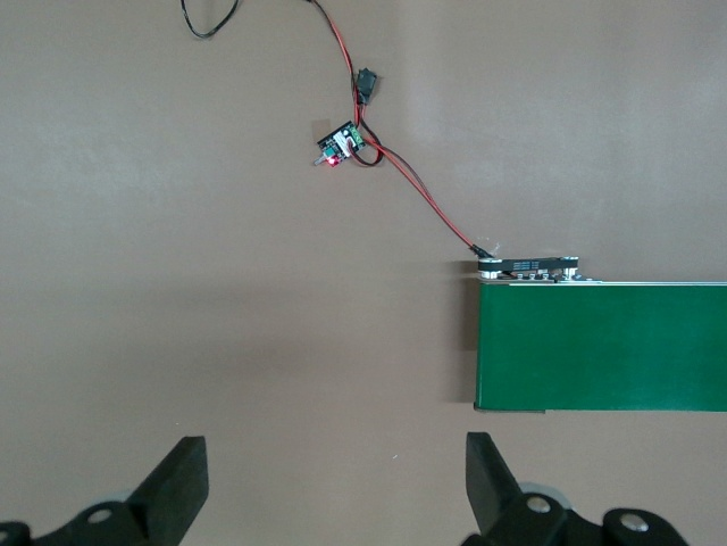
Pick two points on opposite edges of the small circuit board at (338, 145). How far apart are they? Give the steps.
Physical size ≈ 6.4 cm
Edges: (314, 161), (358, 133)
Size in the image = √((358 − 314)² + (161 − 133)²) = 52 px
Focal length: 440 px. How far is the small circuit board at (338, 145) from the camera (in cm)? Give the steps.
Distance from the camera = focal length × physical size ÷ size in the image = 440 × 6.4 ÷ 52 = 54.2 cm
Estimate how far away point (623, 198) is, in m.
0.537
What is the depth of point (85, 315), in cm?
58.9
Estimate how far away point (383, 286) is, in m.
0.567
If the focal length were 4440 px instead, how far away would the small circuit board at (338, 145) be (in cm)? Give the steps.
Distance from the camera = focal length × physical size ÷ size in the image = 4440 × 6.4 ÷ 52 = 546.5 cm
